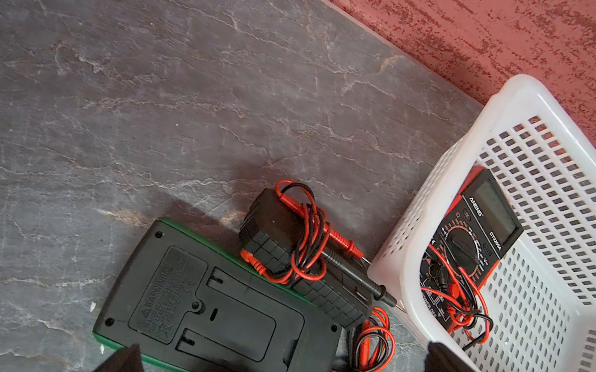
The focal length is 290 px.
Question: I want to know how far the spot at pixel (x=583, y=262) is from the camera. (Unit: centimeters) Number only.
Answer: 36.4

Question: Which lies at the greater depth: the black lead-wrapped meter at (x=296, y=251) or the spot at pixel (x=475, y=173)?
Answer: spot at pixel (x=475, y=173)

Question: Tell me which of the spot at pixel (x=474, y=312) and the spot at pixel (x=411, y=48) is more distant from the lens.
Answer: spot at pixel (x=411, y=48)

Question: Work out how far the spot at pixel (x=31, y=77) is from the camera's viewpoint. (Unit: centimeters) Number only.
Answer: 22.0

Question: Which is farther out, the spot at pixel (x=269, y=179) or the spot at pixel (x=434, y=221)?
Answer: spot at pixel (x=269, y=179)

